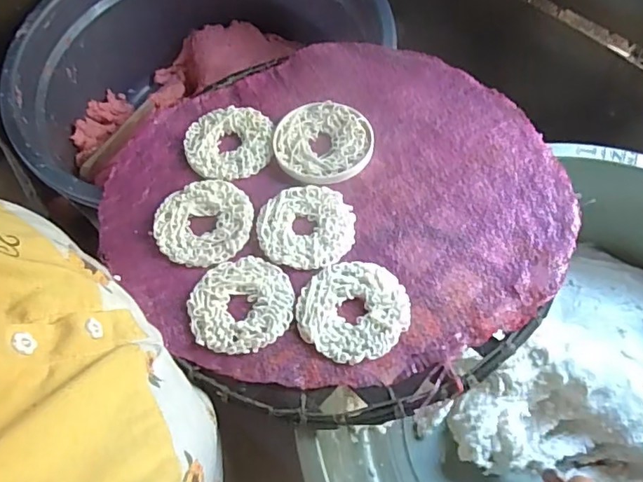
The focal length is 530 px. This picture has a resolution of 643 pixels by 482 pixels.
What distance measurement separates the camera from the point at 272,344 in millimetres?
390

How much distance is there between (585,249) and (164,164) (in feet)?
1.373

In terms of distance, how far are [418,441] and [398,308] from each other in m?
0.203

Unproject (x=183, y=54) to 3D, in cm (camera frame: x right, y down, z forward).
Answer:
(-19.4, -26.3, 75.0)

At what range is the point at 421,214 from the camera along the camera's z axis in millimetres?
439

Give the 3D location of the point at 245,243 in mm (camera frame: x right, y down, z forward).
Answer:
(-62, 2, 436)

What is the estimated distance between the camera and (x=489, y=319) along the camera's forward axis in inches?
15.09

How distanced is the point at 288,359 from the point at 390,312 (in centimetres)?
8.1

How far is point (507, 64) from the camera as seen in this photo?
2.004ft

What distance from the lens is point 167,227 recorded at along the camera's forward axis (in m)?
0.444

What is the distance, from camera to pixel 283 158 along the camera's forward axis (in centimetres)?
47.4

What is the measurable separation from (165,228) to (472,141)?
0.273 metres

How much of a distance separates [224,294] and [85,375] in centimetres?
15.0

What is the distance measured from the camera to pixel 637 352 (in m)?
0.481

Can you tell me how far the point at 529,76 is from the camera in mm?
598

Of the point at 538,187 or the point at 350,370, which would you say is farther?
the point at 538,187

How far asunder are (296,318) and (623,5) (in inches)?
20.93

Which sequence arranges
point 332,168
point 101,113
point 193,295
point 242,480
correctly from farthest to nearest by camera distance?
point 101,113 → point 242,480 → point 332,168 → point 193,295

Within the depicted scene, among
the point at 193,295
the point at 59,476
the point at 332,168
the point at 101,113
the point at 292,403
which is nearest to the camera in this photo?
the point at 59,476

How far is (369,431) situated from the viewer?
1.735 feet

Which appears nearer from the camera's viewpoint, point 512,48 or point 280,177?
point 280,177

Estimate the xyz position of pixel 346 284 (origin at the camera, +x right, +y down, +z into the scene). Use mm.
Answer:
(19, 33, 409)

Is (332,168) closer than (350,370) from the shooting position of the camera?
No
